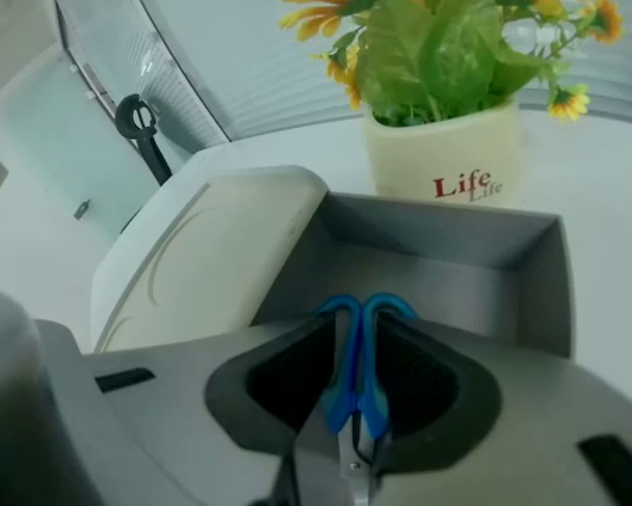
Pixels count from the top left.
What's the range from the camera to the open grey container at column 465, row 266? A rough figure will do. Maybe 4 in.
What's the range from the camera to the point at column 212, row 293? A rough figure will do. Maybe 4 in.
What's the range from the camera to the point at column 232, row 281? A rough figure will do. Maybe 4 in.
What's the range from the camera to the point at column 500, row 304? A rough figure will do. Maybe 4 in.
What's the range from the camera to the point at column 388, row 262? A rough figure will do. Maybe 5 in.
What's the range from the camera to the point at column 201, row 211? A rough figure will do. Maybe 6 in.
